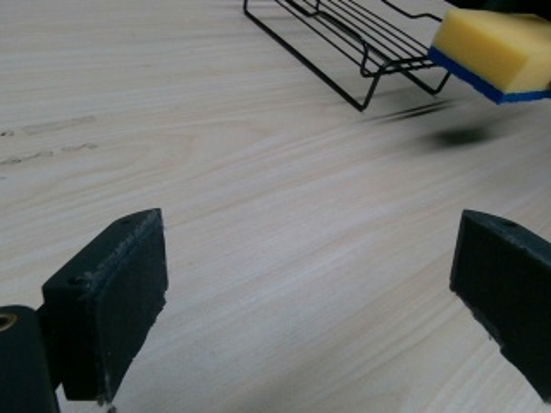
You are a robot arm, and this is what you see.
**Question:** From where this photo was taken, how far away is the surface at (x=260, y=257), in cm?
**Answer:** That's 19.4 cm.

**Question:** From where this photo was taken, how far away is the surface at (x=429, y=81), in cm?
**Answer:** That's 38.6 cm.

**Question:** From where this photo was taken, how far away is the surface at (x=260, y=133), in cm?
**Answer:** That's 26.6 cm.

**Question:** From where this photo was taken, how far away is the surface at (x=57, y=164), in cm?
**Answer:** That's 20.8 cm.

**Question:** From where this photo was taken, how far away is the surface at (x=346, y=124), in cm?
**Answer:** That's 29.6 cm.

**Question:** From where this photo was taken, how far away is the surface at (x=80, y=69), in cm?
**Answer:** That's 27.2 cm.

